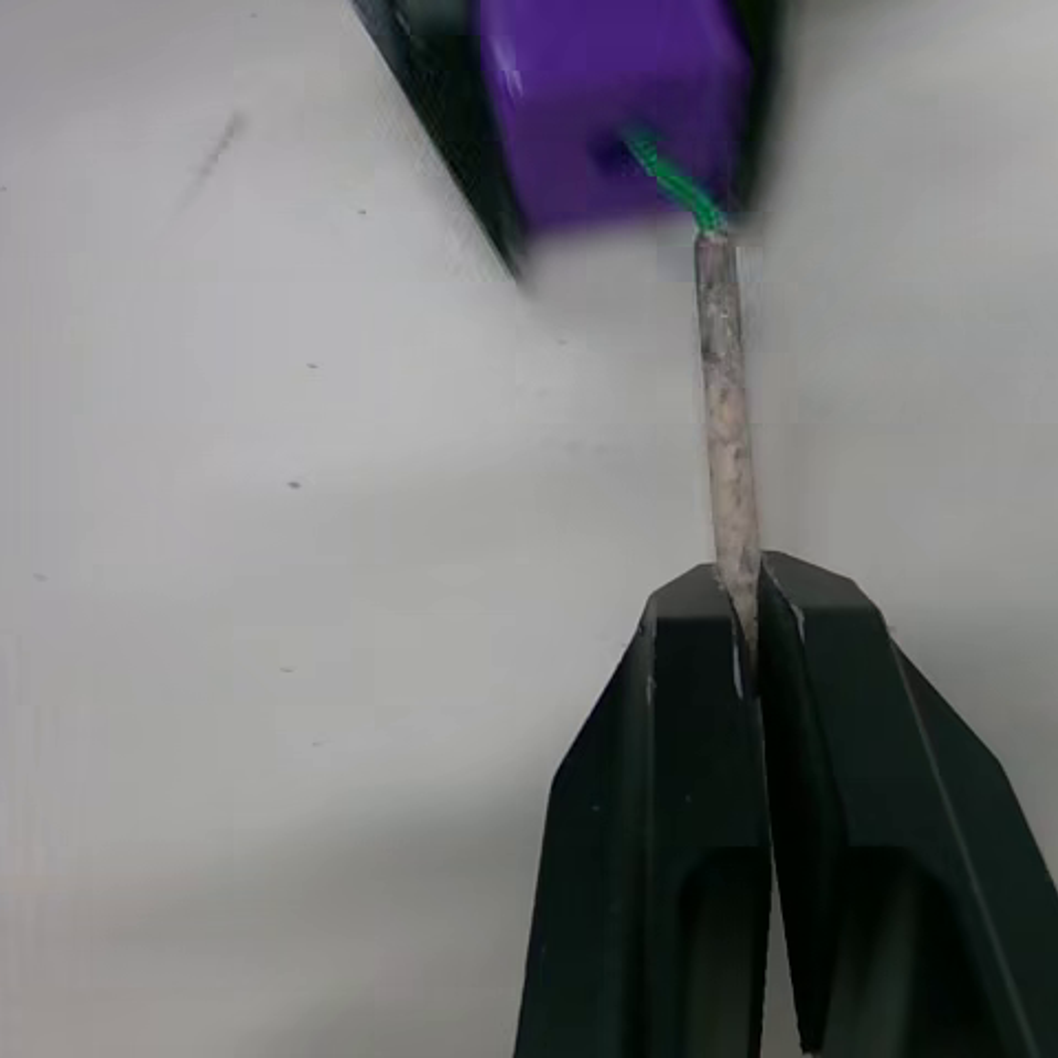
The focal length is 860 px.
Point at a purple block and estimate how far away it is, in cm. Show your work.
Location: (580, 71)
Opposite edges: (497, 114), (743, 114)
Size in the image = 743 − 497 = 246 px
Actual size ≈ 3.1 cm
Depth = focal length × actual size / size in the image = 860 × 3.1 / 246 = 10.8 cm
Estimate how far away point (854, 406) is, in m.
0.111
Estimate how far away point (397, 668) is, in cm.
10.3
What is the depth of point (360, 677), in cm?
10.2
